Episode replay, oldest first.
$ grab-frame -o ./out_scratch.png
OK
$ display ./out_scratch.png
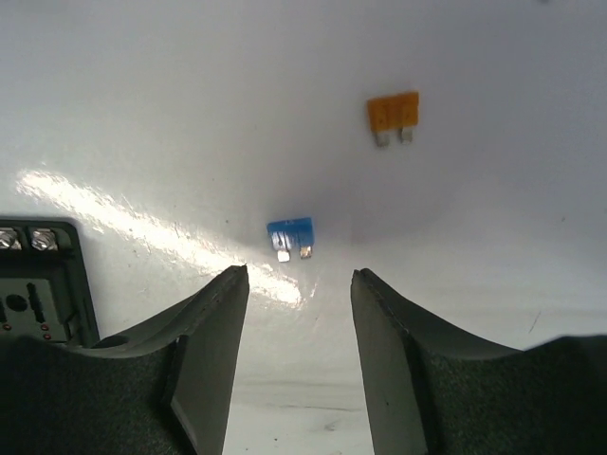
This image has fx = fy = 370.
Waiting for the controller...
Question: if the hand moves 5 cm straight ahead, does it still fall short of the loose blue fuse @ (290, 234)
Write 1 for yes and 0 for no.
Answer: 0

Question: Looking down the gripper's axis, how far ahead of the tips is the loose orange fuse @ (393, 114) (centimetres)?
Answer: 4.5 cm

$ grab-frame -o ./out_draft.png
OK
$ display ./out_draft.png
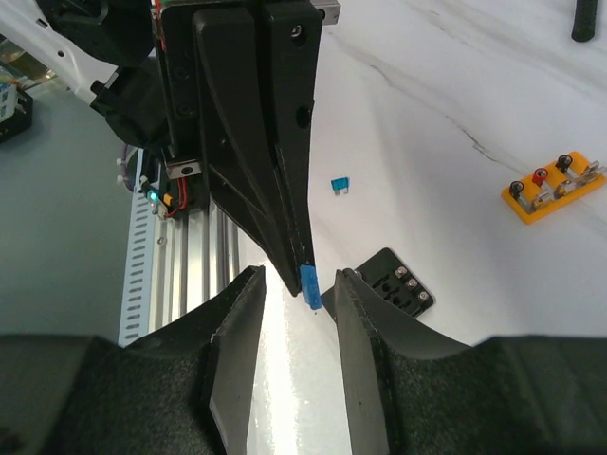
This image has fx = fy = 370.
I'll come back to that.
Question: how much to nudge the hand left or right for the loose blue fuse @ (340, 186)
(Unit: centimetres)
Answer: Right 4.4 cm

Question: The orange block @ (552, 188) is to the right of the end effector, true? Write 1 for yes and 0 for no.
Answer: 1

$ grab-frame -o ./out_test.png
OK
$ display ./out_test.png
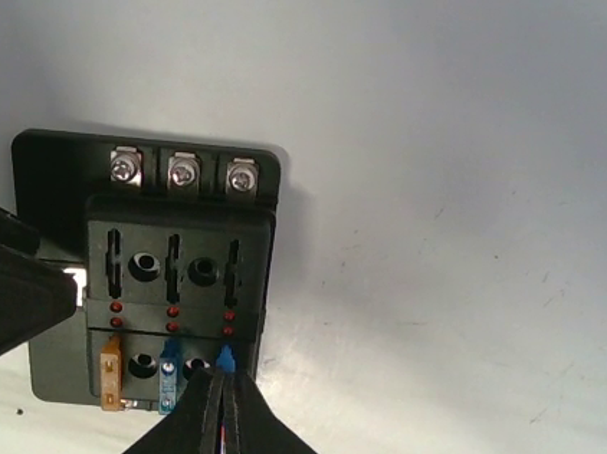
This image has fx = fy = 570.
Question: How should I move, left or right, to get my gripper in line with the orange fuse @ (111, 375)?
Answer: Left

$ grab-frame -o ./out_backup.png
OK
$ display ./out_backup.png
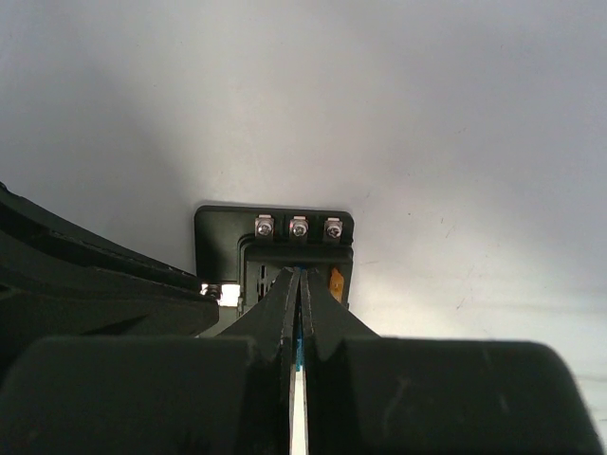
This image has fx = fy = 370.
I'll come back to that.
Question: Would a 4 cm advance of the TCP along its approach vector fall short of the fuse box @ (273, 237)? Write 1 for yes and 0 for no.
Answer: 0

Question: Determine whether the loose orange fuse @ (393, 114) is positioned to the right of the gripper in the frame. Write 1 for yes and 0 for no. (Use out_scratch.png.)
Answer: 1

